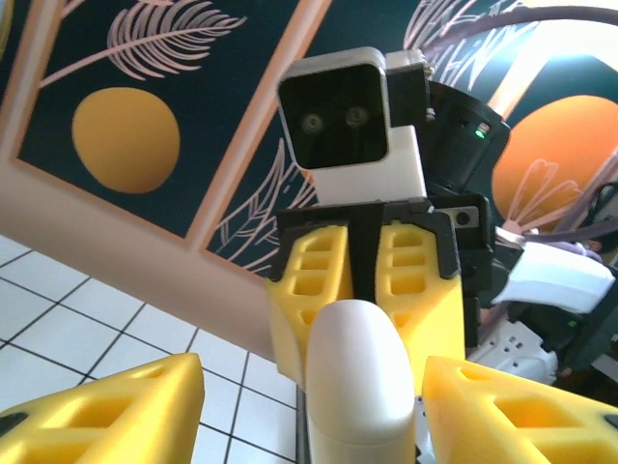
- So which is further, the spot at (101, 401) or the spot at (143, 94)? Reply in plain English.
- The spot at (143, 94).
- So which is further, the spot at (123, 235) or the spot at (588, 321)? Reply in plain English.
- The spot at (123, 235).
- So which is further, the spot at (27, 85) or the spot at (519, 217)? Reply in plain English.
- The spot at (519, 217).
